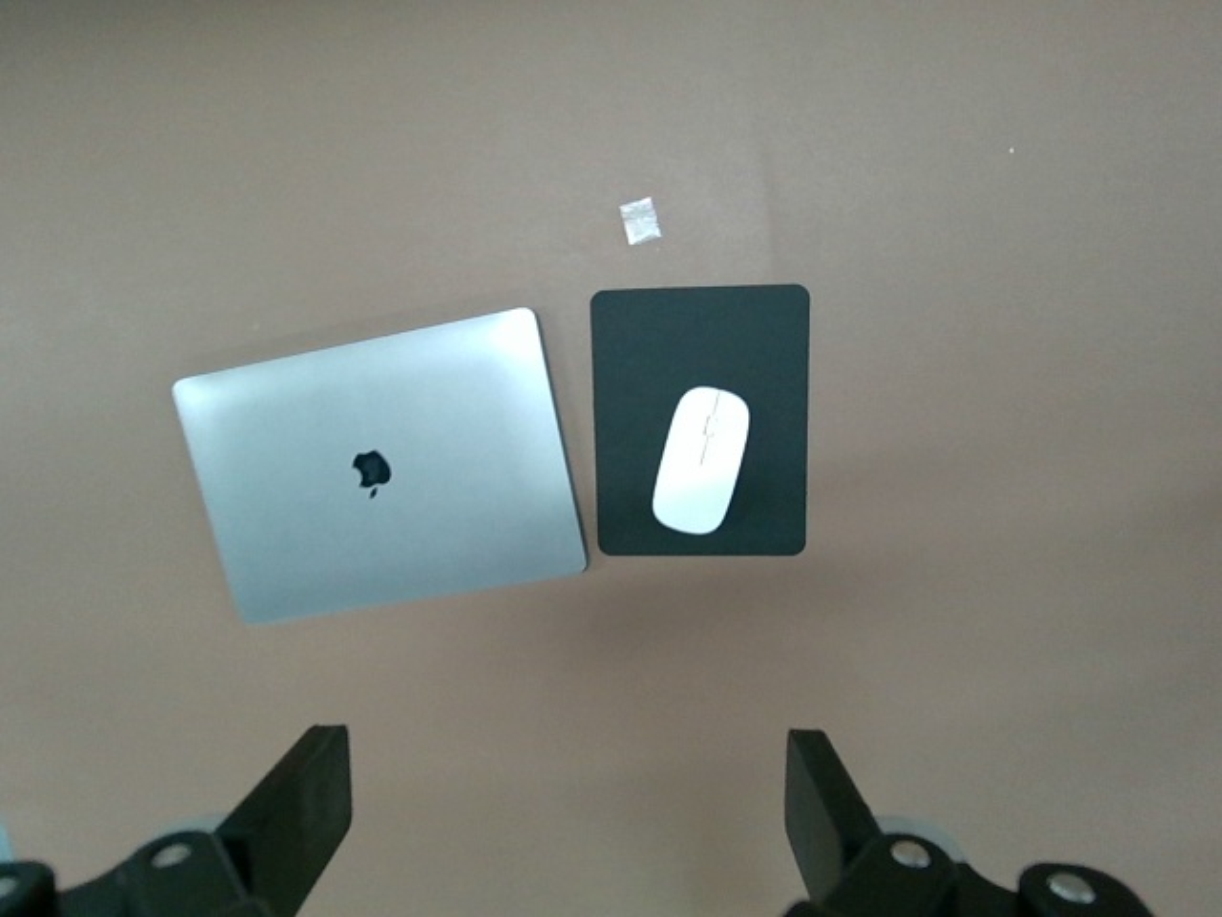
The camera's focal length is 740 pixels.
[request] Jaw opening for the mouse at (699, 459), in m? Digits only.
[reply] 0.060
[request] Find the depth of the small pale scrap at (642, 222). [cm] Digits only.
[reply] 54.4
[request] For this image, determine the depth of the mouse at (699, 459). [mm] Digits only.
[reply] 569
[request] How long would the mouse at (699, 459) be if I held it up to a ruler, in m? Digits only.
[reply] 0.114
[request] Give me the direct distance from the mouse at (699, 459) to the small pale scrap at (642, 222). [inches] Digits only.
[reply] 7.1
